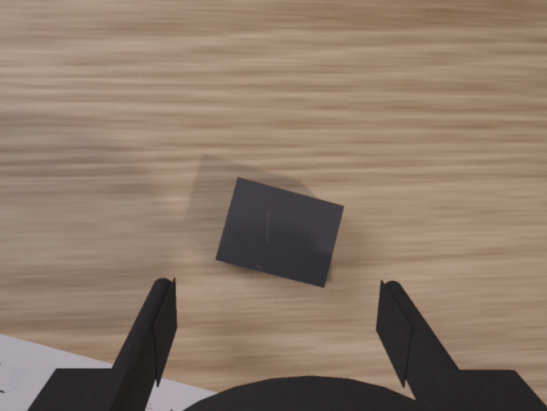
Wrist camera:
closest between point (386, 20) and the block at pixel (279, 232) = block at pixel (279, 232)
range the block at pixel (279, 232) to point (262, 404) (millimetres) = 119
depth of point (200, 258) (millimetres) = 211
